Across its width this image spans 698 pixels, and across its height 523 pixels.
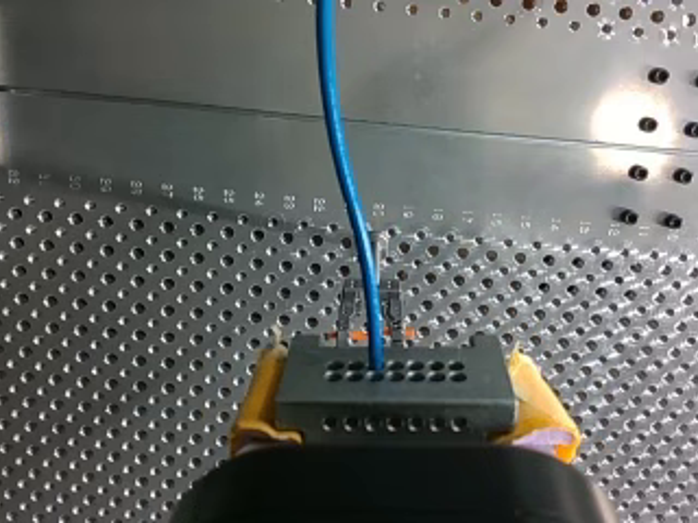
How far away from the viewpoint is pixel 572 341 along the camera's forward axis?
459 mm

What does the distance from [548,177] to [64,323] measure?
347 millimetres

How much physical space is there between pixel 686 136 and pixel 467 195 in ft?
0.473

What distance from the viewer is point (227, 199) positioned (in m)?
0.442

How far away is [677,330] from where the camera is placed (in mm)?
454

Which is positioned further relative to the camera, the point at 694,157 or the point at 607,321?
the point at 607,321

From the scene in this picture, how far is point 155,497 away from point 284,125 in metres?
0.301

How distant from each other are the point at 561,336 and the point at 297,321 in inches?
7.40

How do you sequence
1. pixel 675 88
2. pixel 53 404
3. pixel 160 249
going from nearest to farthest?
pixel 675 88 → pixel 160 249 → pixel 53 404

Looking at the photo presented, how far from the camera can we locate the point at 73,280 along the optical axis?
46.2 cm

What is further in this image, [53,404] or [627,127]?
[53,404]

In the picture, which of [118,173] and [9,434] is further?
[9,434]

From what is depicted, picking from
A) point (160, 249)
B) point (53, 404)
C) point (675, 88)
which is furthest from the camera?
point (53, 404)

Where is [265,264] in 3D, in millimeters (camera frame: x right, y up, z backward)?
(-57, -2, -453)

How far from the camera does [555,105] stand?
415mm

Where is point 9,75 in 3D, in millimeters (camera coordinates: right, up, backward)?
(-210, 116, -426)

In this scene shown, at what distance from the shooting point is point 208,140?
1.417ft

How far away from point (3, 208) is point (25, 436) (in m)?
0.172

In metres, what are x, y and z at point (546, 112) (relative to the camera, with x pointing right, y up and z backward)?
(0.126, 0.096, -0.417)

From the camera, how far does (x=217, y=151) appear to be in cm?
43.4

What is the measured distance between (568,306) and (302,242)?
0.625 feet

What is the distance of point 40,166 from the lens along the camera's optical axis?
0.441 meters

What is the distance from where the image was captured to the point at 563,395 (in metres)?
0.471
